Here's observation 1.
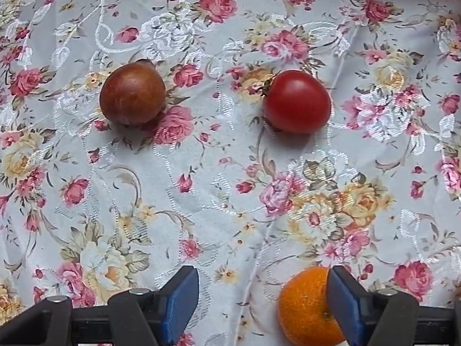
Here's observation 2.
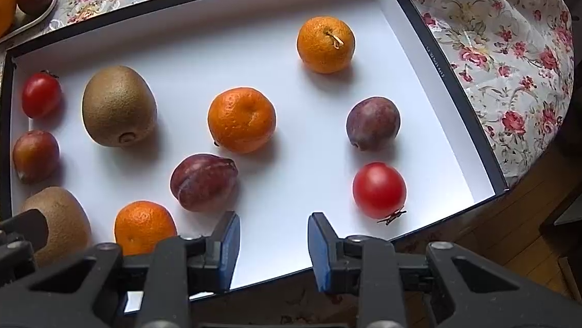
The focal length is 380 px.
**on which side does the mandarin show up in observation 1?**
right

